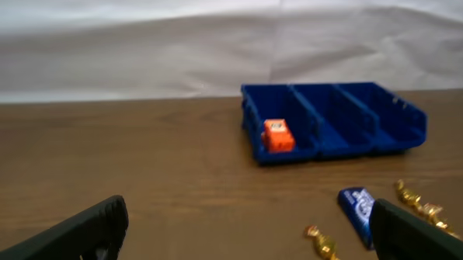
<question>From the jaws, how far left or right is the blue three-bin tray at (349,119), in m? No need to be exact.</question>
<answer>Right by 0.18 m.</answer>
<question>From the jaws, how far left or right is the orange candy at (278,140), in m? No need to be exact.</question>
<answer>Right by 0.04 m.</answer>
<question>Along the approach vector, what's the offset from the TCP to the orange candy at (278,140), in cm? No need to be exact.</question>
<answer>Around 28 cm.</answer>
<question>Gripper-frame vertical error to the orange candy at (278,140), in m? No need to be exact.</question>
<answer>Down by 0.13 m.</answer>
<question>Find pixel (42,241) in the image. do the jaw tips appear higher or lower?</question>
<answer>Higher.</answer>
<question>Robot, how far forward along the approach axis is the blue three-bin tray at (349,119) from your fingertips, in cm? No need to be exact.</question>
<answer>Around 36 cm.</answer>
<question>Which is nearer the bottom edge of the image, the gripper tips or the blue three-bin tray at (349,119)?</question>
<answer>The gripper tips.</answer>
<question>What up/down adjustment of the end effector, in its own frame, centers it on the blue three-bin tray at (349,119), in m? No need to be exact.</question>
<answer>Down by 0.13 m.</answer>
